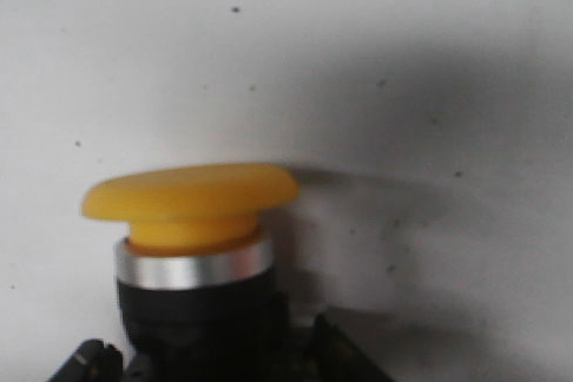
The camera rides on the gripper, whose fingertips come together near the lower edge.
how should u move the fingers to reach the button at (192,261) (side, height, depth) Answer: left: 0.004 meters / up: 0.032 meters / back: 0.014 meters
